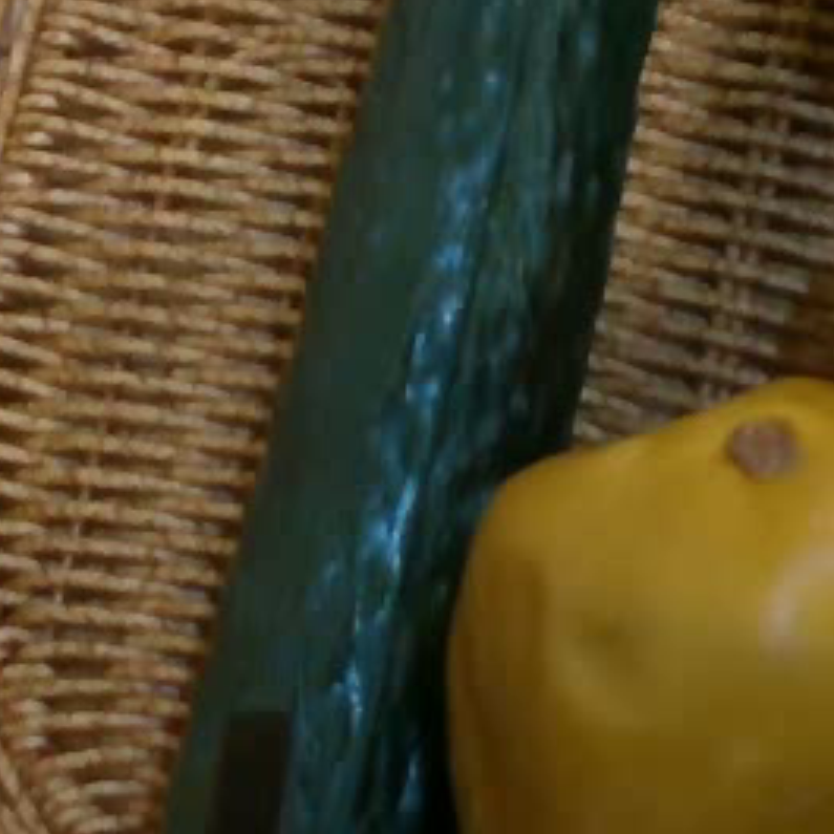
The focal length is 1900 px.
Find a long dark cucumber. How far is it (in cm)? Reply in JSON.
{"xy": [435, 372], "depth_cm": 22.9}
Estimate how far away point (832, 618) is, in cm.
18.3
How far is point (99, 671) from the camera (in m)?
0.27
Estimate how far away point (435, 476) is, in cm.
22.8
